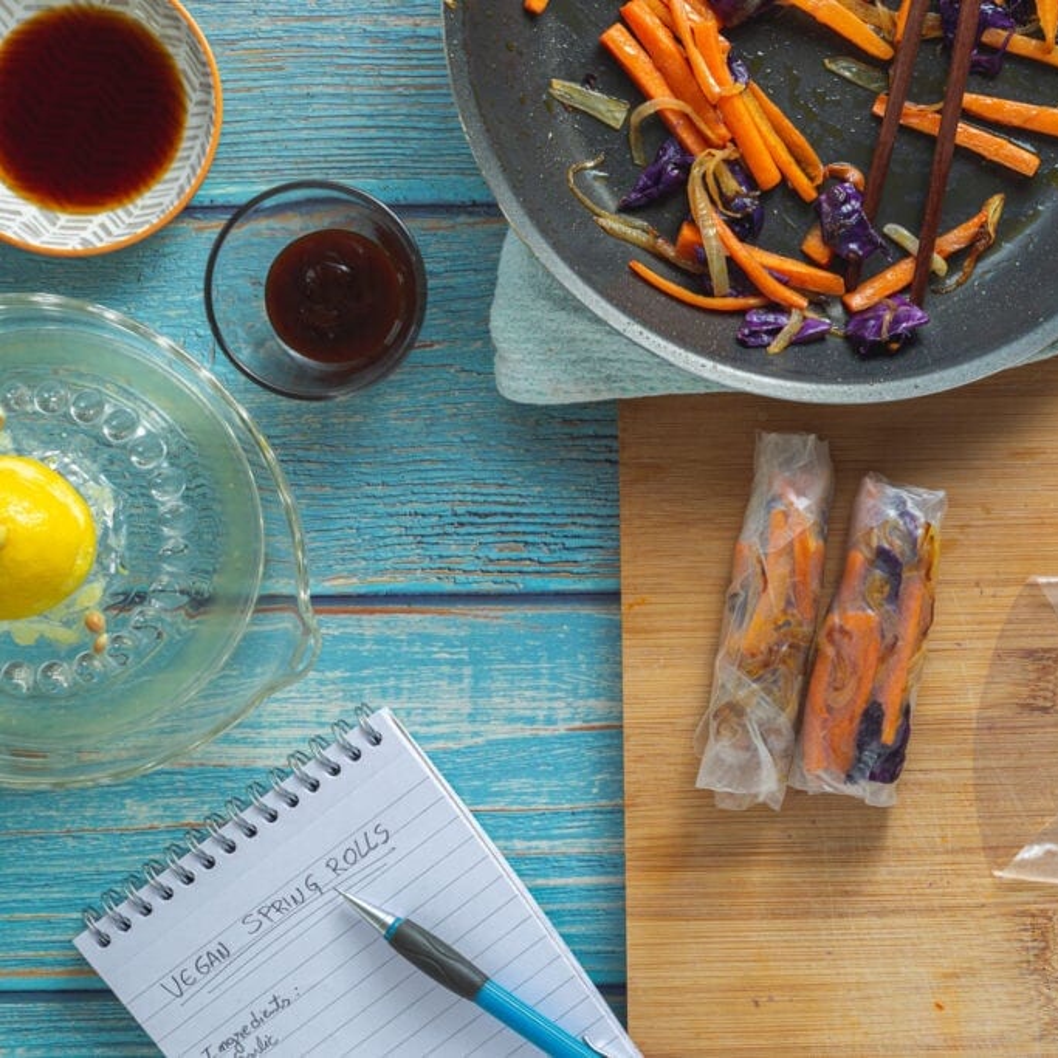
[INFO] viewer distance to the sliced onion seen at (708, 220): 598 millimetres
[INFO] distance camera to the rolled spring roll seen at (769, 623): 596 millimetres
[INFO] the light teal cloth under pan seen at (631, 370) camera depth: 597 millimetres
